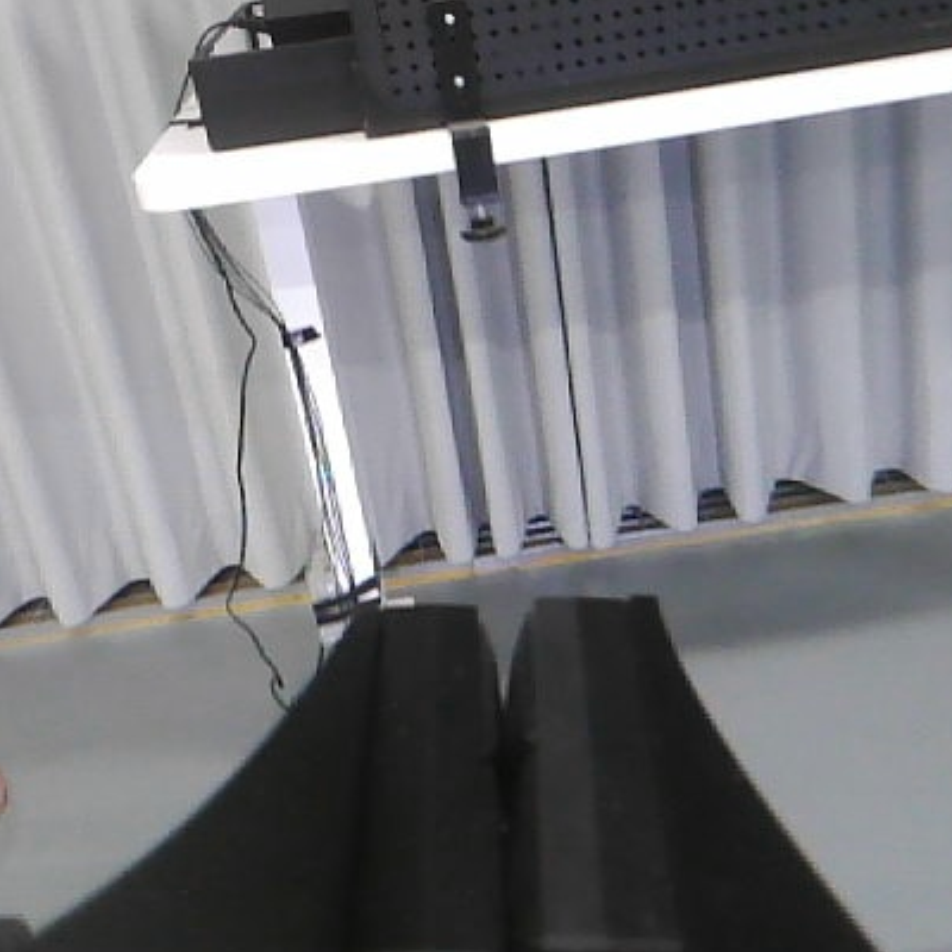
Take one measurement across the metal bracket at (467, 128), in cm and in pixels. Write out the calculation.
Physical size: about 17.8 cm
Endpoints: (447, 3), (485, 238)
Size in pixels = sqrt((485 - 447)^2 + (238 - 3)^2) = 238 px
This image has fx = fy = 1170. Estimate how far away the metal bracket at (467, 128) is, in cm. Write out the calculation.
Distance = focal length * physical size / size in pixels = 1170 * 17.8 / 238 = 87.5 cm
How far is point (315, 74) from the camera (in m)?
0.922
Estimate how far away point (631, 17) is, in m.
0.894
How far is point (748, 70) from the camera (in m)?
0.917
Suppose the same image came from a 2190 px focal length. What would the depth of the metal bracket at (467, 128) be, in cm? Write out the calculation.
Distance = focal length * physical size / size in pixels = 2190 * 17.8 / 238 = 163.8 cm
